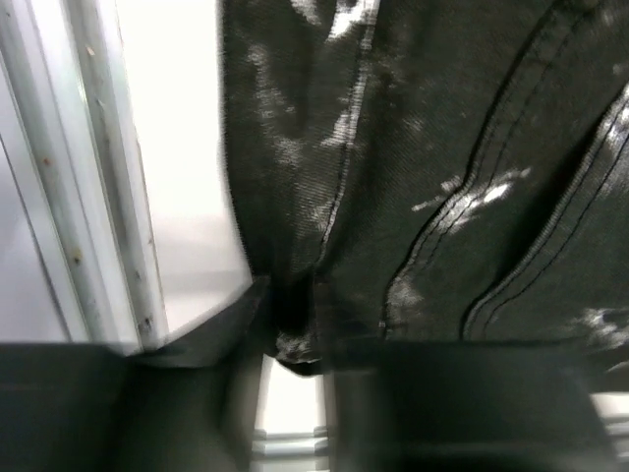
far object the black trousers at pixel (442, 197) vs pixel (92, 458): the black trousers at pixel (442, 197)
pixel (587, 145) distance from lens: 12.5cm
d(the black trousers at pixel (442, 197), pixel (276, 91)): 6.5cm
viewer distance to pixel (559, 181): 13.3cm
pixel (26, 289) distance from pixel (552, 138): 19.4cm
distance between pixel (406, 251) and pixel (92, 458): 12.6cm
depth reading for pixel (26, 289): 14.4cm
